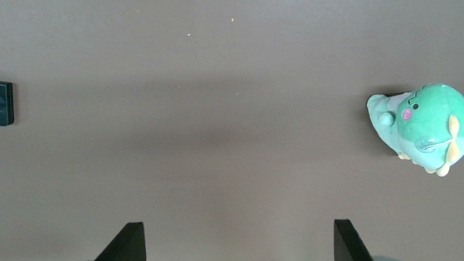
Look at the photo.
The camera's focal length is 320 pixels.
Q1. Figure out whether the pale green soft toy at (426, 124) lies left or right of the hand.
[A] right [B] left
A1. A

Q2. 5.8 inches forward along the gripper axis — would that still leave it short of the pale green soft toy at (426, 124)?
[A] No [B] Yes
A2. B

